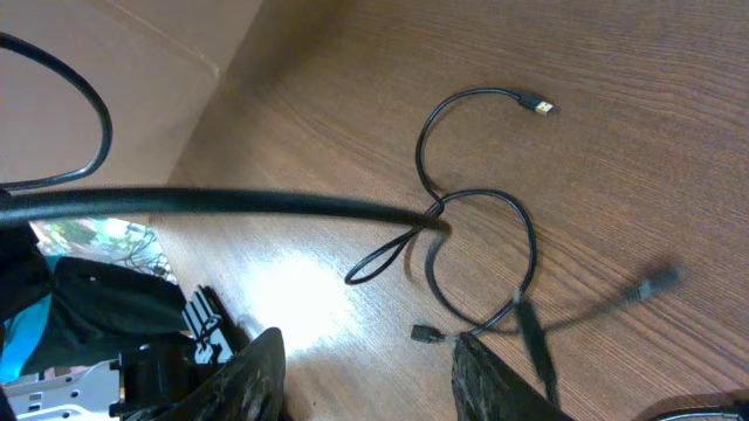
The end effector reaches the small plug near x=531, y=103 with its fingertips after moving 16 cm right, 1 cm up and 32 cm forward.
